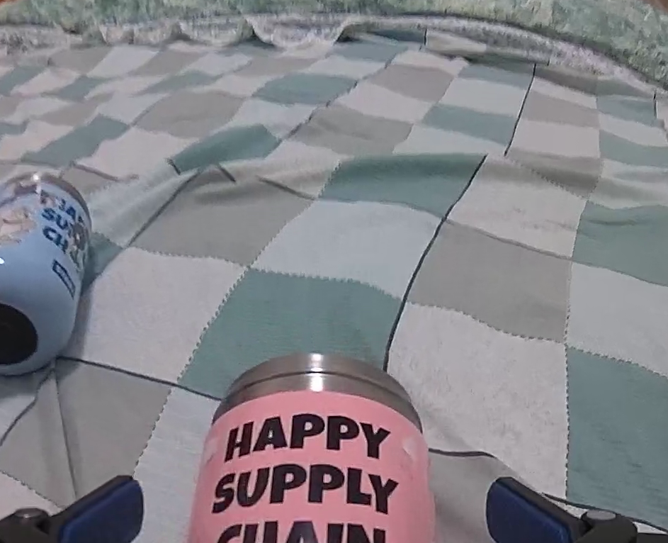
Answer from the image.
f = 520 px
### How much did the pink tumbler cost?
Can't tell from the photo.

### Now determine: the checkered blanket located at (457, 270) or pixel (312, 391), which is farther from the camera?
The checkered blanket located at (457, 270) is the farther one.

### In three-dimensional space, how far apart are pixel (39, 252) and the checkered blanket located at (457, 270) (cm)?
Estimated: 25.5 centimetres.

### Distance of pixel (372, 29) from camera < 200 centimetres?
Yes.

### How distant is pixel (372, 29) from pixel (312, 391) (cm)?
About 81.8 centimetres, straight-line.

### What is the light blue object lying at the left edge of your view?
It looks like a light blue tumbler or cup with printed lettering and a metal rim.

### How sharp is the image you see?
It is a little soft and grainy, but the large black lettering is still easy to read.

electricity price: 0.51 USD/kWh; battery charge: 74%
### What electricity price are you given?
The electricity price is 0.51 USD/kWh.

